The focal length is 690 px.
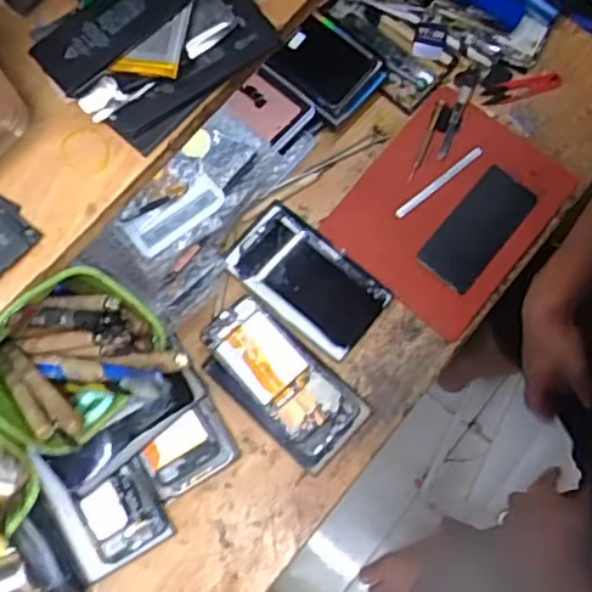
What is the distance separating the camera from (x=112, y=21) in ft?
1.251

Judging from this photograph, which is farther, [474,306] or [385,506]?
[385,506]

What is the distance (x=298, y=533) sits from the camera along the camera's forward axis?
2.321 feet

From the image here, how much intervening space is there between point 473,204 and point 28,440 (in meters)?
0.545

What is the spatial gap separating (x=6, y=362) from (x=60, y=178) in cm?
14.5

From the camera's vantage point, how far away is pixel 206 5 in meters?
0.405

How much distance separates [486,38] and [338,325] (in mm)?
385

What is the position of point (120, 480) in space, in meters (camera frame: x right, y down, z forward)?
(-0.180, 0.191, 0.710)

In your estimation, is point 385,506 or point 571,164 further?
point 385,506

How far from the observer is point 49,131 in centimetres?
40.2

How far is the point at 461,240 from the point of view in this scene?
766mm

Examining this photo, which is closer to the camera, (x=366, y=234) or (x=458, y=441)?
(x=366, y=234)

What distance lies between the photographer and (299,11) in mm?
424

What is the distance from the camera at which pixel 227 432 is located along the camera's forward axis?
727 mm

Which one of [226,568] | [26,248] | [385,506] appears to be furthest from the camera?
[385,506]

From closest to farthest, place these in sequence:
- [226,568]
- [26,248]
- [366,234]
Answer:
[26,248] < [226,568] < [366,234]

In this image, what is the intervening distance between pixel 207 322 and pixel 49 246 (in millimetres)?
372

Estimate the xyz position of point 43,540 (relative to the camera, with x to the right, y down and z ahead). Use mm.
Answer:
(-255, 246, 693)

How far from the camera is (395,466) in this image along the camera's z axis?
1.329 m

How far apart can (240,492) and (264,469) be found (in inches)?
1.36

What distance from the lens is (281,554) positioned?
0.705 meters

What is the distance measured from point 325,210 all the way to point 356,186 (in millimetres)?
45

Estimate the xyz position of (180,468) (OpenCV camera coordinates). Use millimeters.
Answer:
(-118, 177, 705)
